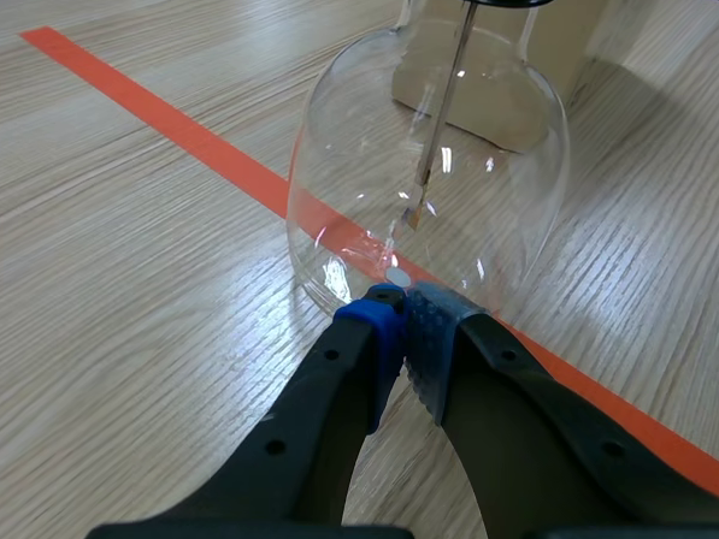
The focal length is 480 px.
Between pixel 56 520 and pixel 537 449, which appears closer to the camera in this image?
pixel 537 449

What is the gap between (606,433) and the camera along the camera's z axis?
68 mm

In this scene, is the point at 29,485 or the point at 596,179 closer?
the point at 29,485

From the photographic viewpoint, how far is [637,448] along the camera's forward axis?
6.6cm

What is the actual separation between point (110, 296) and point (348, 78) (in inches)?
4.85

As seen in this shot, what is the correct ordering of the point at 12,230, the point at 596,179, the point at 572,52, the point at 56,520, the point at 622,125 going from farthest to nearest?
the point at 622,125 > the point at 596,179 > the point at 572,52 > the point at 12,230 > the point at 56,520

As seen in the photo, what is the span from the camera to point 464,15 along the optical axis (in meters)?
0.114

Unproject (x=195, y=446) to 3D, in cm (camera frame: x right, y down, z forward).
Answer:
(-5.2, 5.7, 15.0)

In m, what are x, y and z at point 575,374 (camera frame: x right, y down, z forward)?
(0.083, 0.041, 0.180)

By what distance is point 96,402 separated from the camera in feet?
0.514

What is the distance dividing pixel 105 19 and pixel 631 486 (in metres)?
0.397

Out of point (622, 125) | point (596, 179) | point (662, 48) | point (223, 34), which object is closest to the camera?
point (596, 179)

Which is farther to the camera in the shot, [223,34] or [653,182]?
[223,34]

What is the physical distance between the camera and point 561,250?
224mm

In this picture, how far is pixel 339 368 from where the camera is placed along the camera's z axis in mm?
86

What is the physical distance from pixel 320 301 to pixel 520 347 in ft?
0.341

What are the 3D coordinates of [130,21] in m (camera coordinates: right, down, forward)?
(-0.158, -0.172, 0.333)

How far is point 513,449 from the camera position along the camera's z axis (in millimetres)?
81

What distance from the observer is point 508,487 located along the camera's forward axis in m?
0.084

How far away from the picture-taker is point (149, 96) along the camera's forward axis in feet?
0.905

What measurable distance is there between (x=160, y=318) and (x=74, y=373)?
34 mm

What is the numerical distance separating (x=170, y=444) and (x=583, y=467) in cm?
12.9

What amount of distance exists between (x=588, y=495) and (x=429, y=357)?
5.4cm
